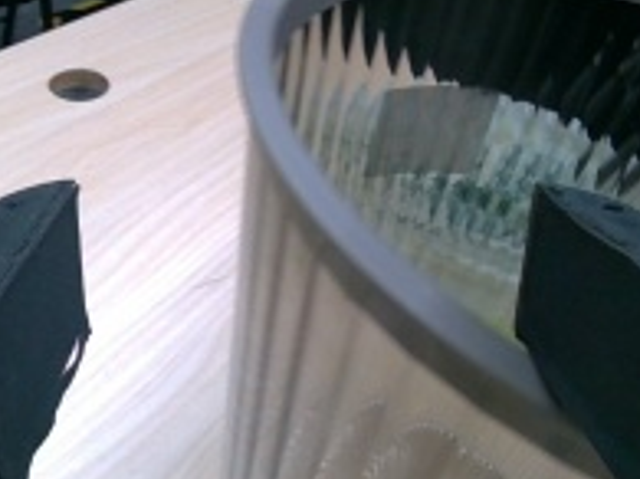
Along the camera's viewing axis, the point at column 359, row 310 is 12.1 centimetres out.
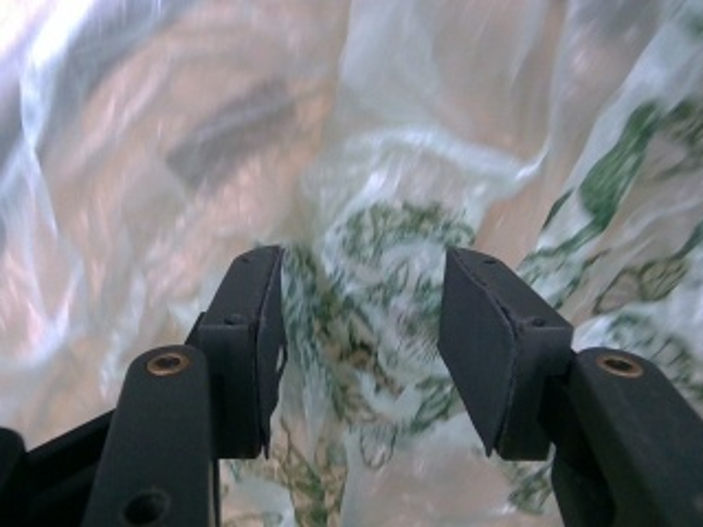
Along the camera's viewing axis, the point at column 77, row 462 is 6.2 centimetres out.
